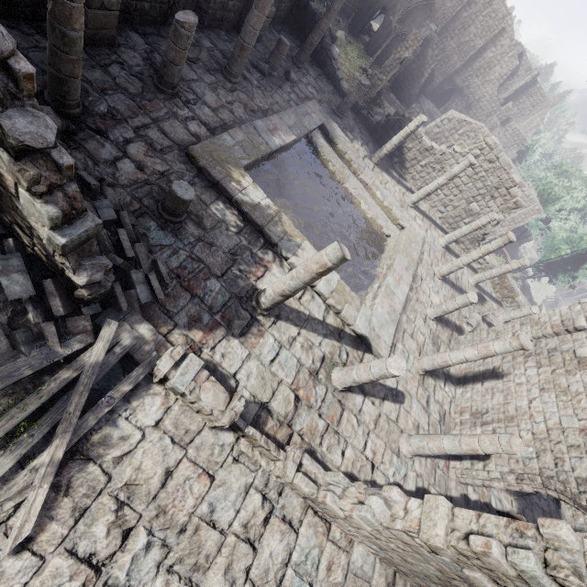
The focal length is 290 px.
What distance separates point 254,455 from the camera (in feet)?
22.2

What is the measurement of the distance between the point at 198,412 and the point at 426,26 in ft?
137

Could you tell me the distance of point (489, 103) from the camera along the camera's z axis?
39.8 m

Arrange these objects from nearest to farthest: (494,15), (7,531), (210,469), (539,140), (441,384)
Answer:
1. (7,531)
2. (210,469)
3. (441,384)
4. (494,15)
5. (539,140)

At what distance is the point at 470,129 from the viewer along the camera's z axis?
26.5 meters

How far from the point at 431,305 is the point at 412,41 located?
27.7 metres

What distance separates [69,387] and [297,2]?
71.5 ft

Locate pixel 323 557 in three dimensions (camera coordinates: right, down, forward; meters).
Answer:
(0.70, 6.16, 6.86)

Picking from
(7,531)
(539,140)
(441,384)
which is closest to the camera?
(7,531)

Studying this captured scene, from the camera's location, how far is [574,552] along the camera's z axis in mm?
4215

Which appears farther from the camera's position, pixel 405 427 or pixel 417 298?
pixel 417 298

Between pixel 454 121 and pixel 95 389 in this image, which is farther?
pixel 454 121

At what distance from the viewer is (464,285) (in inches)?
753

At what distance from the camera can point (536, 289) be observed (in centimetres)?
5738

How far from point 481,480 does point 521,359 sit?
519 centimetres

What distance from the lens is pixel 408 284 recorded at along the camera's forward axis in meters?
13.7

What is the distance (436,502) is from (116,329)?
689 cm

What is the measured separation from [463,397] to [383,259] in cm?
716

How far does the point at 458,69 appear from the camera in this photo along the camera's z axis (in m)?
38.9

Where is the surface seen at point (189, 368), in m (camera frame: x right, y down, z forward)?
(-2.10, 1.51, 5.91)

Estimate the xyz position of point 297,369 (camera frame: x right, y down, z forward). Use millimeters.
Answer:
(118, 2171, 8422)

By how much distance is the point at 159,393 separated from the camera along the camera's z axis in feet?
19.8

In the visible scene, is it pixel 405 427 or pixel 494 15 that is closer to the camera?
pixel 405 427
